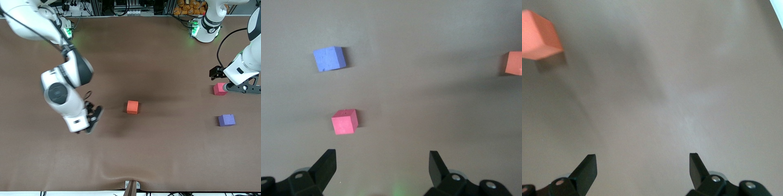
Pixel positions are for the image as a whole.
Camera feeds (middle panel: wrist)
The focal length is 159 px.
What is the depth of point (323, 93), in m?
0.52
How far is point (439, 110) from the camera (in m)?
0.53
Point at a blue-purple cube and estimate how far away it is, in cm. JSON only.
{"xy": [329, 58], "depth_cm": 42.9}
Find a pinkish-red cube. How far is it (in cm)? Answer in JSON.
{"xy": [345, 121], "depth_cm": 48.5}
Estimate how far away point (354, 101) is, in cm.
52.6
